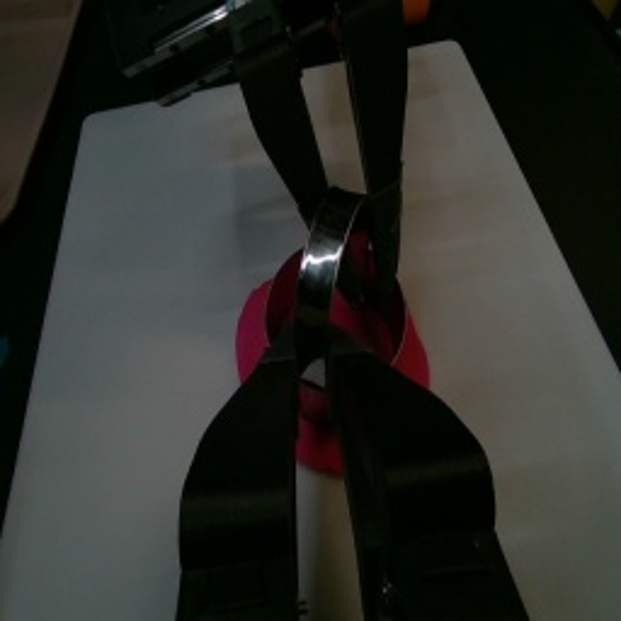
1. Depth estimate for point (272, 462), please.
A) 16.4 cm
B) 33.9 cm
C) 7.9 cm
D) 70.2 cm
C
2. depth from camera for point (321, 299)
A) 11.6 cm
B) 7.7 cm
A
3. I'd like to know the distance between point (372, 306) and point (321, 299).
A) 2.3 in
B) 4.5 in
A
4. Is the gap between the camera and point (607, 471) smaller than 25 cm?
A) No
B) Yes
B
